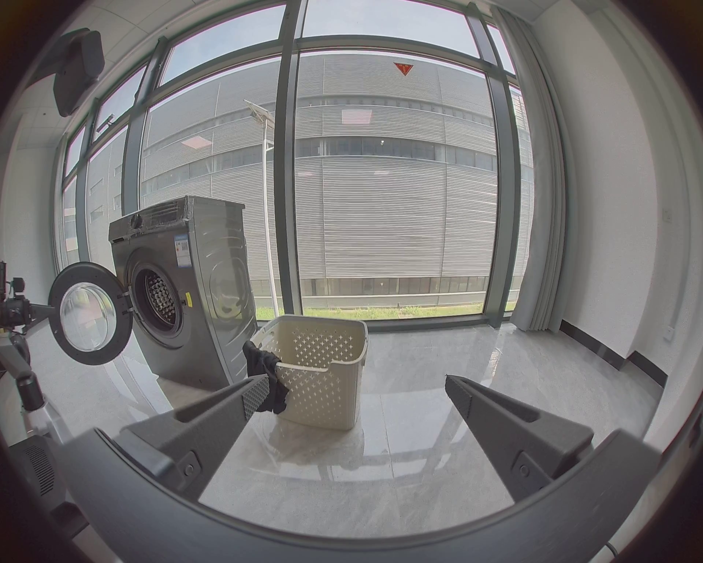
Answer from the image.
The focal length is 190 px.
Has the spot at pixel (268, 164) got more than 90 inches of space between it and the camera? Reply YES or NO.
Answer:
NO
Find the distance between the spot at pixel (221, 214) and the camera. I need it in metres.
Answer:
The depth is 0.672 metres.
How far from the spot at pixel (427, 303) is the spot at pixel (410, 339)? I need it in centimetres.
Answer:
roughly 30.8 centimetres
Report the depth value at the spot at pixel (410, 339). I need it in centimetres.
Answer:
Close to 117.9 centimetres.
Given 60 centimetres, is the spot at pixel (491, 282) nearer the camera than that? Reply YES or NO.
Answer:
NO
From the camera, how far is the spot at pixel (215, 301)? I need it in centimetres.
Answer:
It's about 64.6 centimetres away.
